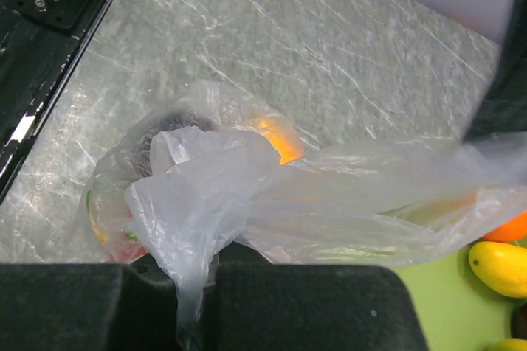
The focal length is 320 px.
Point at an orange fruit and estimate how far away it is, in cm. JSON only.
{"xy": [514, 229], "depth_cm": 38.2}
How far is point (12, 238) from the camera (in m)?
0.276
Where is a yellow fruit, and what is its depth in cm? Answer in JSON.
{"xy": [500, 260], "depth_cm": 37.4}
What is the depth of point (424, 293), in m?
0.379
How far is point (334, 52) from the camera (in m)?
0.469
